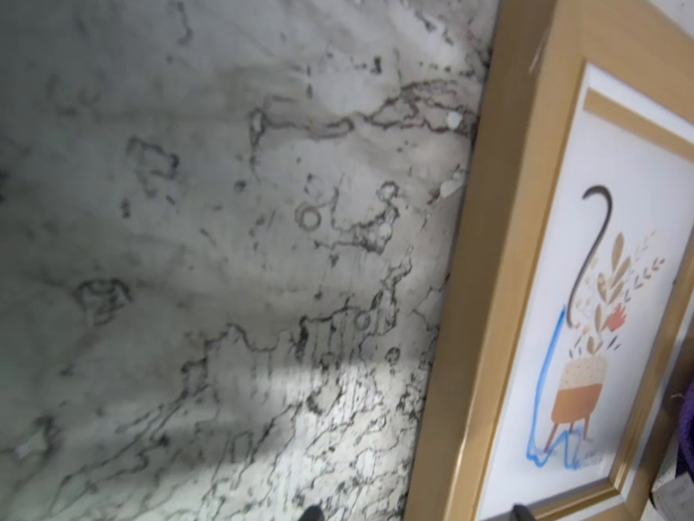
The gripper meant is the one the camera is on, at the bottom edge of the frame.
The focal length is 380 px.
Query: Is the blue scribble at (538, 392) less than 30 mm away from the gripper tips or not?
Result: no
